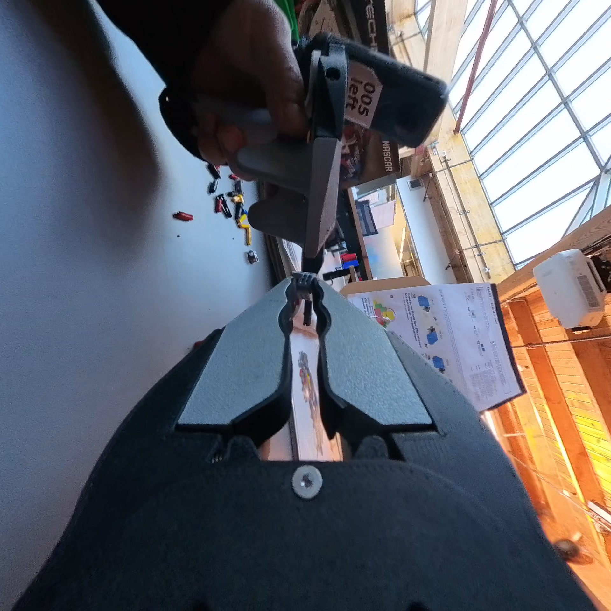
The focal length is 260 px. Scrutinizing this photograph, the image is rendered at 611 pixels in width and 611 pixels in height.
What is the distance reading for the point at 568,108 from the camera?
474.4cm

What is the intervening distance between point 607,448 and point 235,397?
5795mm

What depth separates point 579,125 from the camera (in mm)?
4654

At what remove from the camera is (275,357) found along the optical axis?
84mm

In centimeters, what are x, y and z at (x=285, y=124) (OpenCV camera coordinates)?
(-1.2, -10.7, 15.2)

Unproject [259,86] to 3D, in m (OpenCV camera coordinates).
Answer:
(-0.032, -0.151, 0.177)

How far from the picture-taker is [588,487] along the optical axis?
388.8 centimetres

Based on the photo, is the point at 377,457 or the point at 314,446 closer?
the point at 377,457

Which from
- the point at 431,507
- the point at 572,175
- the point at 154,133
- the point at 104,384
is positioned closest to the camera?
the point at 431,507

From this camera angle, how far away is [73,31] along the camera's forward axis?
0.145 meters

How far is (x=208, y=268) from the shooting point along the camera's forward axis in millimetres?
221

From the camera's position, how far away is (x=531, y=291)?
4260 millimetres

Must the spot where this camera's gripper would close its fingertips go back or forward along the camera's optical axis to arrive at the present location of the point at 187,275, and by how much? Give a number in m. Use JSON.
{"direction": "forward", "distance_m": 0.041}

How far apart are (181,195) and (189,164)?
1.62 inches

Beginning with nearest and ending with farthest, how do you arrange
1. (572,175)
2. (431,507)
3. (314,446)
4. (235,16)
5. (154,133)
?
(431,507)
(235,16)
(154,133)
(314,446)
(572,175)

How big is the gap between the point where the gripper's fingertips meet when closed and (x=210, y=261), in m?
0.114

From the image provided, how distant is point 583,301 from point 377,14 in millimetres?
3104

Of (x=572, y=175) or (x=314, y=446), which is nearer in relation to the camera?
(x=314, y=446)

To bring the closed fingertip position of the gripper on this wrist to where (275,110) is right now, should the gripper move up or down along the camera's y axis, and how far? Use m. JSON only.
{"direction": "up", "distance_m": 0.104}

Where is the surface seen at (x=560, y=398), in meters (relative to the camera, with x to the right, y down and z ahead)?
(4.290, 1.558, 4.306)

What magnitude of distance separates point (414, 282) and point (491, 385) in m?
0.295

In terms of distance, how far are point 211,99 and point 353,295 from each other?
401 mm

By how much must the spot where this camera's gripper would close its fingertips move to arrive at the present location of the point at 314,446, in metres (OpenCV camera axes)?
(0.014, 0.214, 0.211)

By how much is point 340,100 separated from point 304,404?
332 mm

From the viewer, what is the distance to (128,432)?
0.062m

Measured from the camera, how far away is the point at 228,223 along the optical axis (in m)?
0.272

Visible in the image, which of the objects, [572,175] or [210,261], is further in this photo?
[572,175]
